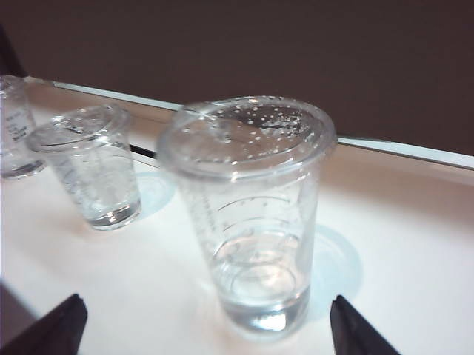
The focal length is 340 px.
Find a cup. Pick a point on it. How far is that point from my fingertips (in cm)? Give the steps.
Where the fingertips would meet: pixel (209, 307), depth ≈ 9.6 cm
Cup: pixel (84, 146), depth ≈ 29.2 cm
Ahead = object depth − fingertip depth = 29.2 − 9.6 = 19.6 cm
Right of the fingertips ≈ -12.6 cm
Down from the fingertips ≈ -6.3 cm
Distance = √(ahead² + right² + down²) = √(19.6² + (-12.6)² + (-6.3)²) = 24.1 cm
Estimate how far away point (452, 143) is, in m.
0.36
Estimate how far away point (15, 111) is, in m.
0.44
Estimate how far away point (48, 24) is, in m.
0.70
